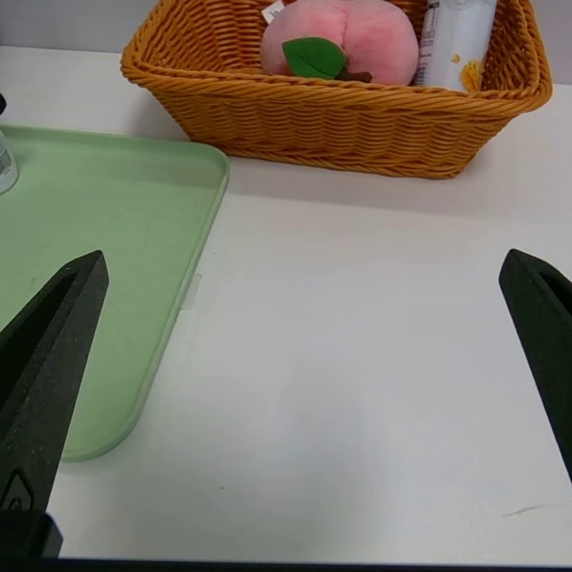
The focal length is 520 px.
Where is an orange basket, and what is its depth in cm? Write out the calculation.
Pixel: (350, 125)
Edge pixels: (148, 88), (551, 88)
Size in the image = 551 − 148 = 403 px
Real size ≈ 26.2 cm
Depth = focal length × real size ÷ size in the image = 520 × 26.2 ÷ 403 = 33.8 cm
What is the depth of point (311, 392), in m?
0.29
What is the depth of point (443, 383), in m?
0.29
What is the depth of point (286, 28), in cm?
38.4
